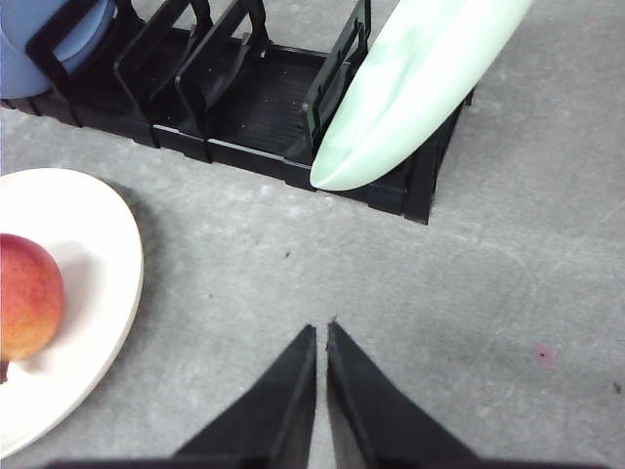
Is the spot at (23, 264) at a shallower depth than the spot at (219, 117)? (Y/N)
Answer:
Y
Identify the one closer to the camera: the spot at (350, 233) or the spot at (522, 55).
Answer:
The spot at (350, 233)
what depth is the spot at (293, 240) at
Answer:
29.4 cm
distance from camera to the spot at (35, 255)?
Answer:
26.1 cm
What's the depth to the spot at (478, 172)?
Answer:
29.8 cm
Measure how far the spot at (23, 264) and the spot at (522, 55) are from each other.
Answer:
37.0 cm
